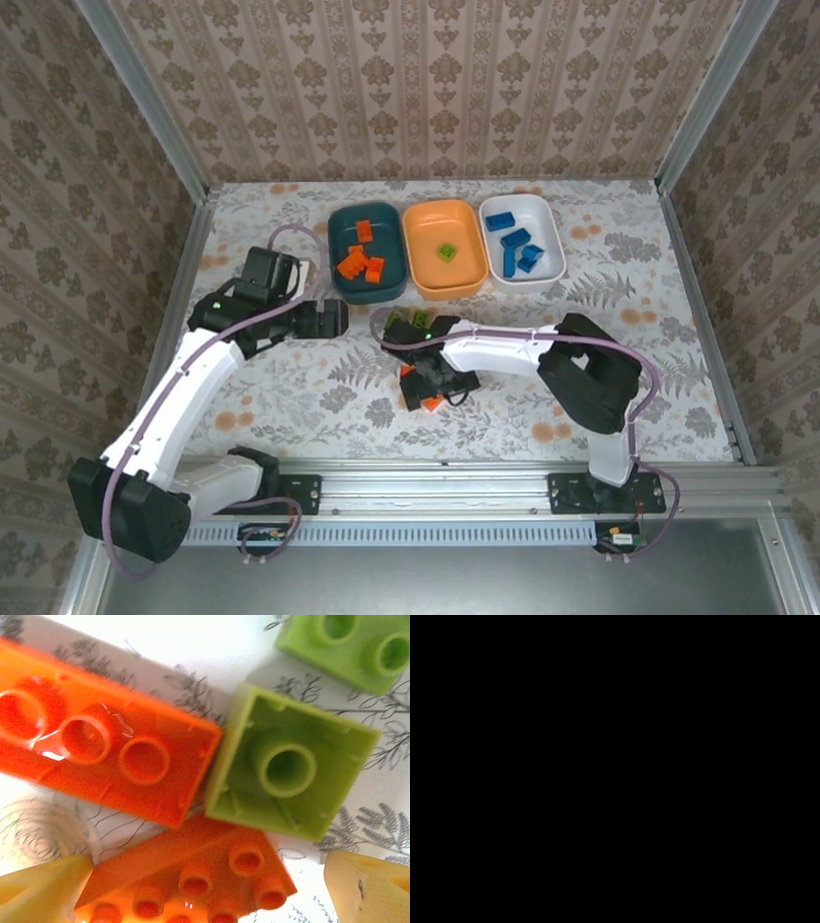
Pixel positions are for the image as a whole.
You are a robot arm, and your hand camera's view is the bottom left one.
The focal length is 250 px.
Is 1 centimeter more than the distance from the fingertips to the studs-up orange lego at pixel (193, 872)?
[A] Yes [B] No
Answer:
[B] No
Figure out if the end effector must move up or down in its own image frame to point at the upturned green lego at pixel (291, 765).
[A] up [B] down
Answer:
[A] up
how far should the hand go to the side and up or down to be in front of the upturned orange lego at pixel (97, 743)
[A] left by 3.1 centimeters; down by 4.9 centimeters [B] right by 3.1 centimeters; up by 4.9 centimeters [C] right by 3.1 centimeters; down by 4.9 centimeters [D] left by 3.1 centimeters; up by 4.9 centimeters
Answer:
[D] left by 3.1 centimeters; up by 4.9 centimeters
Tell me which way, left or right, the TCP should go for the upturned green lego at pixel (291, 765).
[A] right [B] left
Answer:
[A] right
